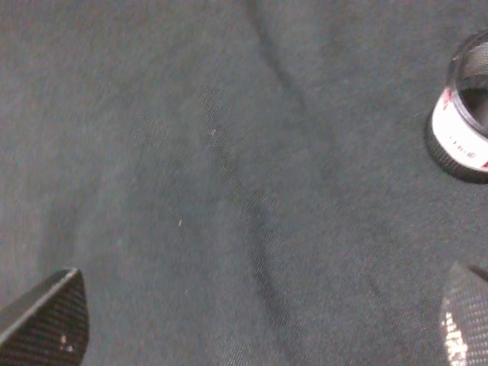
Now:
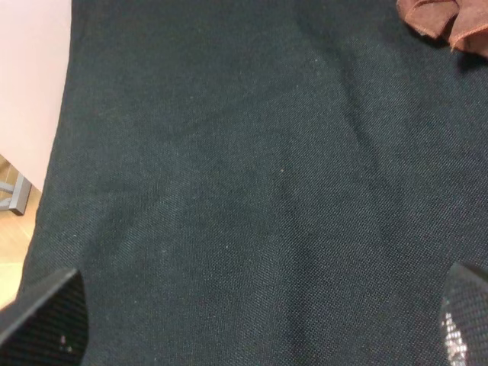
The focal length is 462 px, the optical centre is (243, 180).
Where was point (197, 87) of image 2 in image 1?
[99, 55]
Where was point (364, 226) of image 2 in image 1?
[304, 170]
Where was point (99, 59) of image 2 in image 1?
out of view
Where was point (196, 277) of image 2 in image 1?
[159, 260]
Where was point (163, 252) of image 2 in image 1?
[119, 243]
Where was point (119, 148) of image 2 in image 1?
[37, 144]
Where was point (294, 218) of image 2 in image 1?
[237, 178]
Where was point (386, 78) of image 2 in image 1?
[293, 4]
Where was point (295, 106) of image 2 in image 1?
[209, 56]
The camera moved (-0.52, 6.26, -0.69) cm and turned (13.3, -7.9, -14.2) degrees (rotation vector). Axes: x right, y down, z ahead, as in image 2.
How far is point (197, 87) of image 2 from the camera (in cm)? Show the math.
Match in image 1: (99, 55)
Lens distortion: small
With the camera's turn undone = (99, 55) rotated by (-13.3, 7.9, 14.2) degrees = (190, 145)
Disparity in y = 145 − 87 = 58 px
Pixels from centre = 145 − 180 = -35 px
Depth = (focal length × move down − pixels from centre × move ahead) ÷ disparity = (462 × 6.26 − (-35) × (-0.69)) ÷ 58 = (2892.12 − 24.15) ÷ 58 = 2867.97 ÷ 58 = 49.4 cm
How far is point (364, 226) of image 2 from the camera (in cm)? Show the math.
Match in image 1: (304, 170)
Lens distortion: small
With the camera's turn undone = (304, 170) rotated by (-13.3, 7.9, 14.2) degrees = (359, 304)
Disparity in y = 304 − 226 = 78 px
Pixels from centre = 304 − 180 = 124 px
Depth = (focal length × move down − pixels from centre × move ahead) ÷ disparity = (462 × 6.26 − 124 × (-0.69)) ÷ 78 = (2892.12 − (-85.56)) ÷ 78 = 2977.68 ÷ 78 = 38.2 cm
